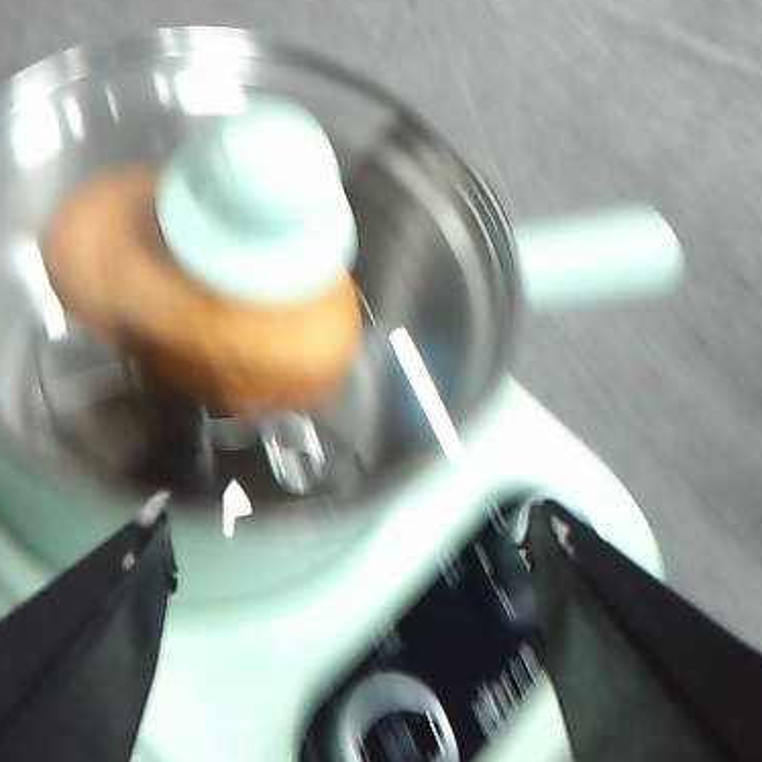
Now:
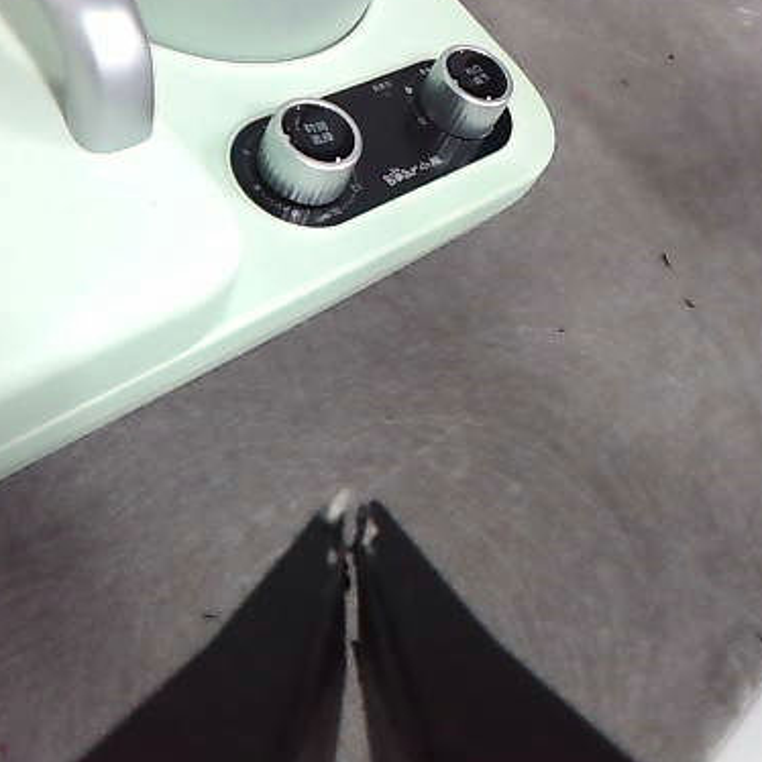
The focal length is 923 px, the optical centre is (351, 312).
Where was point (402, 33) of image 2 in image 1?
[462, 469]
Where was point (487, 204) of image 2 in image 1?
hidden
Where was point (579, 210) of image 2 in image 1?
[681, 553]
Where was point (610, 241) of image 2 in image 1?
[721, 586]
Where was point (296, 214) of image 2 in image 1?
out of view
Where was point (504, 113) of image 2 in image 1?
hidden
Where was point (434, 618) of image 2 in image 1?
on the gripper
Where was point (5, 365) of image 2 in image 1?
out of view
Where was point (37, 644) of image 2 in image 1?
out of view
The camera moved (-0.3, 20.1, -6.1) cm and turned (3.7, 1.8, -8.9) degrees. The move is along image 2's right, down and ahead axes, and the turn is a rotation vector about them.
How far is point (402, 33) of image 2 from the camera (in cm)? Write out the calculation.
Same point in image 1: (462, 469)
Lens distortion: small
Corrected for the turn = (462, 469) rotated by (-3.7, -1.8, 8.9) degrees = (404, 544)
Shift in y = 544 - 33 = 511 px
Pixels from centre = 544 - 312 = 232 px
Depth = (focal length · move down - pixels from centre · move ahead) / shift = (923 · 20.1 - 232 · (-6.1)) / 511 = (18552.3 - (-1415.2)) / 511 = 19967.5 / 511 = 39.1 cm
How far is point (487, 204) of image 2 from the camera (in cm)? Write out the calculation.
Same point in image 1: hidden, so can't triangulate
Depth ≈ 36.2 cm
